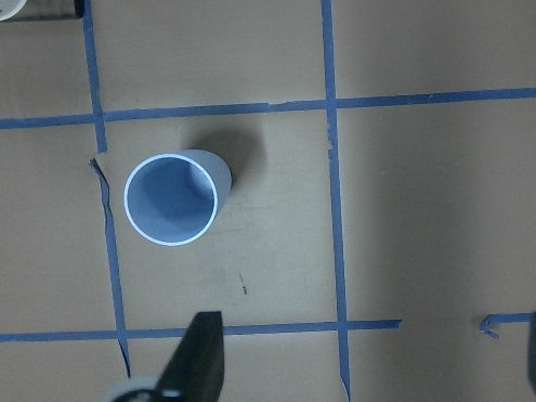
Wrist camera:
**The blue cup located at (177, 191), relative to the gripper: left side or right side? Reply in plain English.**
With the gripper as reference, the blue cup located at (177, 191) sits to the left.

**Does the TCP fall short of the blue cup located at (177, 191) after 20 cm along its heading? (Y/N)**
Y.

